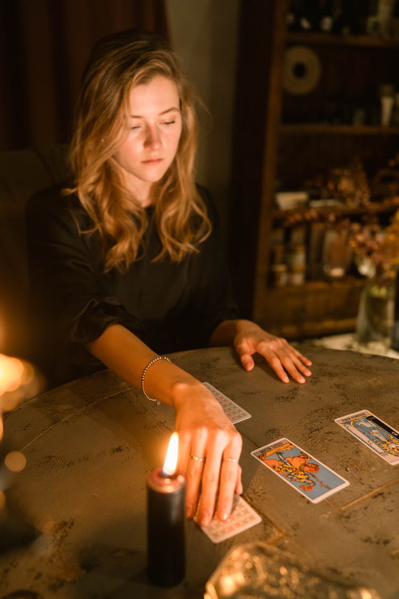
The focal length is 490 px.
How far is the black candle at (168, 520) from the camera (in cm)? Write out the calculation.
Edges: (172, 433), (171, 586)
Real size ≈ 18.9 cm
Apparent size = √((172 − 171)² + (586 − 433)²) = 153 px
Distance = focal length × real size / apparent size = 490 × 18.9 / 153 = 60.5 cm
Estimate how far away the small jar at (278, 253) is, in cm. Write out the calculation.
Edges: (278, 243), (278, 264)
Real size ≈ 12.8 cm
Apparent size = 264 − 243 = 21 px
Distance = focal length × real size / apparent size = 490 × 12.8 / 21 = 298.7 cm
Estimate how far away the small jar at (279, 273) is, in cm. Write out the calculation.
Edges: (279, 264), (279, 287)
Real size ≈ 14.4 cm
Apparent size = 287 − 264 = 23 px
Distance = focal length × real size / apparent size = 490 × 14.4 / 23 = 306.8 cm
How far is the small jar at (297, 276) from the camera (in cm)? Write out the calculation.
Edges: (296, 265), (296, 286)
Real size ≈ 13.2 cm
Apparent size = 286 − 265 = 21 px
Distance = focal length × real size / apparent size = 490 × 13.2 / 21 = 308.0 cm
